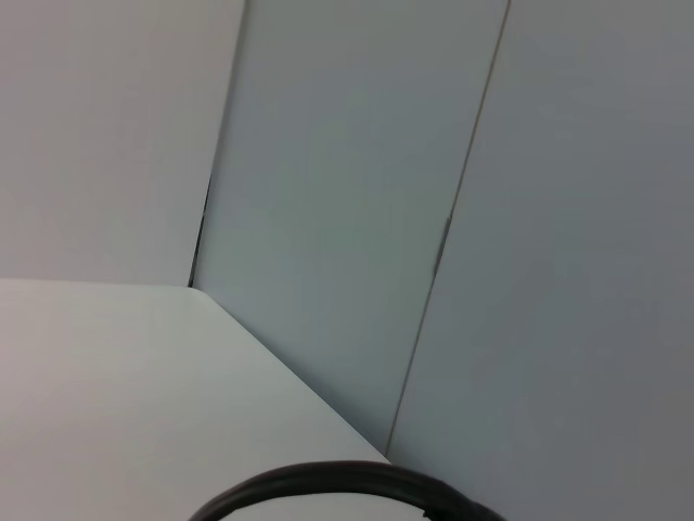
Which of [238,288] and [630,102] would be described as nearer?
[630,102]

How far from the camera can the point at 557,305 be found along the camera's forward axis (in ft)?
1.437

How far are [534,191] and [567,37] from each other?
103mm

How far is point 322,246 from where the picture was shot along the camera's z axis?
641 mm

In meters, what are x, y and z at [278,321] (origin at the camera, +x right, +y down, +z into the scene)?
(-0.081, 0.064, 0.698)

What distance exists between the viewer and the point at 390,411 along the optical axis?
0.560 metres

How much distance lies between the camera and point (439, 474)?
0.516 m

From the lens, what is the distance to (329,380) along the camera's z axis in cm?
62.8

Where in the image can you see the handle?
(324, 478)

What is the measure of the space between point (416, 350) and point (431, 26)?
0.263 metres

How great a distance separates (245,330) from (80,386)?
0.238 meters

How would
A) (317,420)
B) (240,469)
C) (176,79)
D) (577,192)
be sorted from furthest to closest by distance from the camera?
(176,79) > (317,420) > (240,469) > (577,192)

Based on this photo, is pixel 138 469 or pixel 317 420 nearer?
pixel 138 469

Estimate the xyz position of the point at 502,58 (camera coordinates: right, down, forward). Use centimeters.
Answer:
(10.8, -14.8, 47.9)

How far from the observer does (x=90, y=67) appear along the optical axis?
2.249 ft

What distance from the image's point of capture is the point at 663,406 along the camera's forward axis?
1.255 feet

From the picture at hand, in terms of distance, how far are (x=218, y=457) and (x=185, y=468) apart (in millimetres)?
29

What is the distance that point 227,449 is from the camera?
49.4cm
